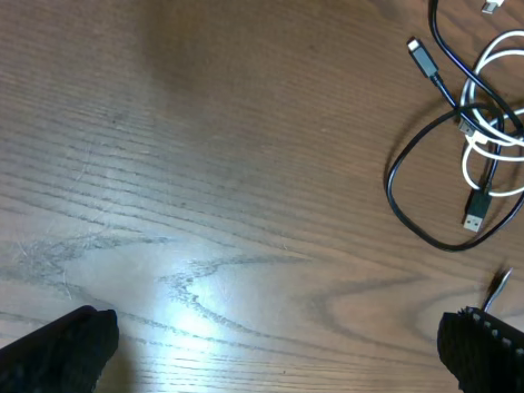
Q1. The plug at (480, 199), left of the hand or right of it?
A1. Right

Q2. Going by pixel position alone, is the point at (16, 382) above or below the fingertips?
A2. Below

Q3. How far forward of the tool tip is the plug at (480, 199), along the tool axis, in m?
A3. 0.202 m

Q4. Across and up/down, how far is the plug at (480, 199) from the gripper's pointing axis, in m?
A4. 0.168 m right / 0.060 m down

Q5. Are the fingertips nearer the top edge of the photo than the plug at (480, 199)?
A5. No

